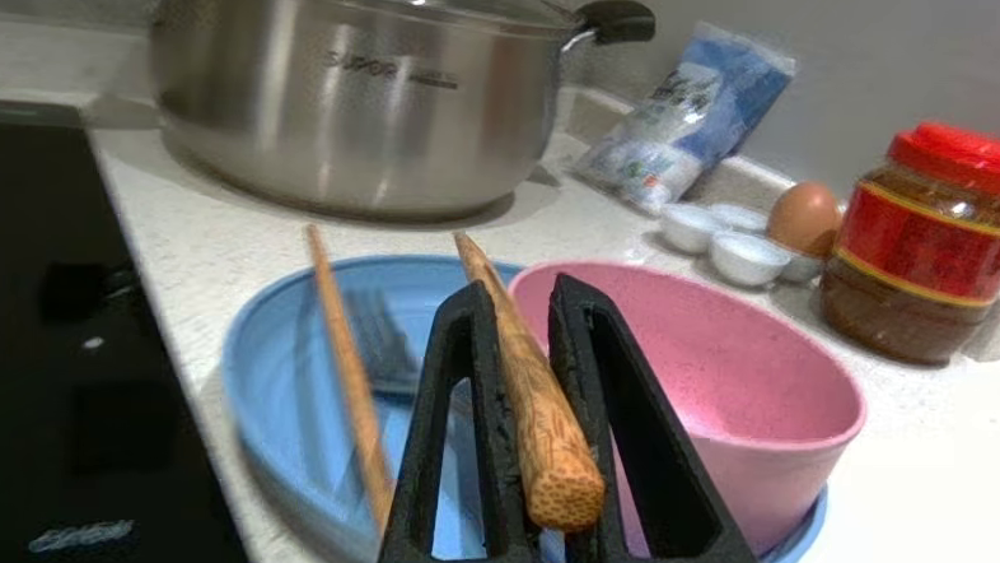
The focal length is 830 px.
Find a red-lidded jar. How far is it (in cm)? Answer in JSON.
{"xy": [931, 242], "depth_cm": 40.8}
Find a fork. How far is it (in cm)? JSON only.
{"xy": [384, 339], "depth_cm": 32.3}
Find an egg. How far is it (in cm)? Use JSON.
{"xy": [802, 213], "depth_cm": 50.5}
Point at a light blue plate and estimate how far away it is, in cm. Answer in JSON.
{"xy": [288, 376], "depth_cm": 27.9}
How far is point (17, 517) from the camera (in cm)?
20.4
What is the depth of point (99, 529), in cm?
20.6
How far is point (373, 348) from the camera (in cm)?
31.6
